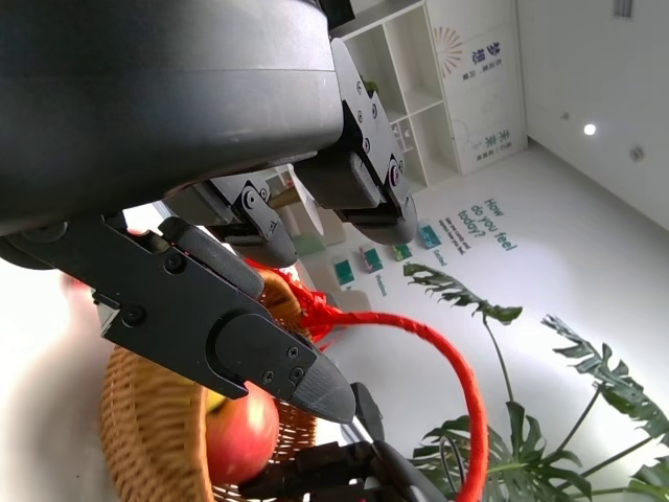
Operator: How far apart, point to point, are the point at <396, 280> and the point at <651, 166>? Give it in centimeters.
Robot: 197.5 centimeters
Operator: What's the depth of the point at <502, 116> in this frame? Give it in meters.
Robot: 3.902 meters
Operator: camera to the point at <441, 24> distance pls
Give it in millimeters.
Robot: 3360 millimeters
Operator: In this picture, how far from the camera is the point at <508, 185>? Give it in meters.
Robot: 3.796 meters
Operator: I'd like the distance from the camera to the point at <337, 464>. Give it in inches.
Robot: 11.8 inches
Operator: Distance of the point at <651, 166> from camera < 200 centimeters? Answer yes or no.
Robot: no
